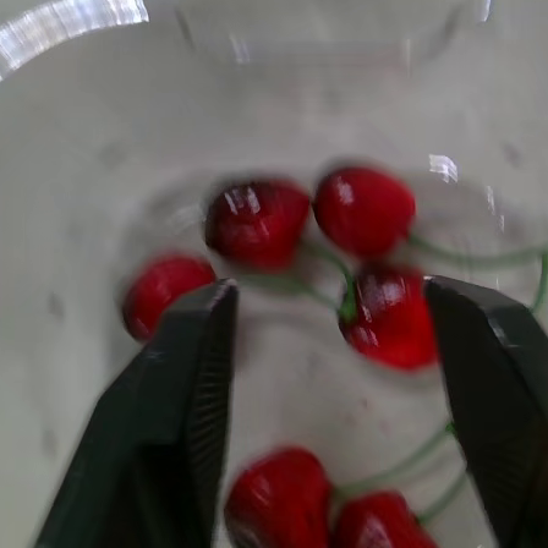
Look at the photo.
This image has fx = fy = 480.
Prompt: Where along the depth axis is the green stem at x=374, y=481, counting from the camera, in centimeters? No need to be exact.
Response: 14

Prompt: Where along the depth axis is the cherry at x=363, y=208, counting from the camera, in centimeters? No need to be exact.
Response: 14

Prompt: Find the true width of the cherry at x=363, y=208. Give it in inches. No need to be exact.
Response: 1

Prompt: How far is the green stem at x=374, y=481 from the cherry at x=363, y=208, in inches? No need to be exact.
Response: 3

